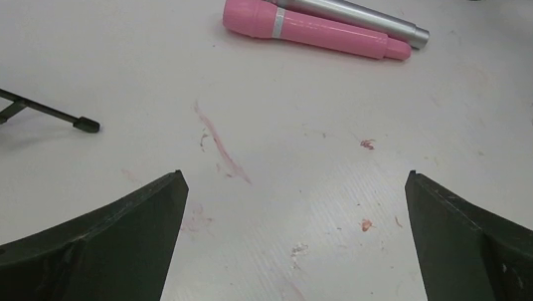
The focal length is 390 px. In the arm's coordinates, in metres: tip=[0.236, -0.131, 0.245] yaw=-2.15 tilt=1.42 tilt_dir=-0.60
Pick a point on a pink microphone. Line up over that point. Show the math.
Pink microphone: pixel (253, 17)
Where the gripper would land: (262, 289)
Error right in the picture ≈ -0.032 m
Error up in the picture ≈ 0.288 m
Picture right, in the arm's axes = (cos(yaw), sin(yaw)) = (cos(-2.15), sin(-2.15)) = (-0.547, -0.837)
Picture up, in the arm's axes = (-sin(yaw), cos(yaw)) = (0.837, -0.547)
Move = error right × picture right + error up × picture up = -0.032 × (-0.547, -0.837) + 0.288 × (0.837, -0.547) = (0.259, -0.131) m
Target = tip + move = (0.236, -0.131) + (0.259, -0.131) = (0.495, -0.262) m
Distance to move = √(0.259² + (-0.131)²) = 0.290 m
Already lined up (within 0.02 m)? 0.290 ≥ 0.02, so no
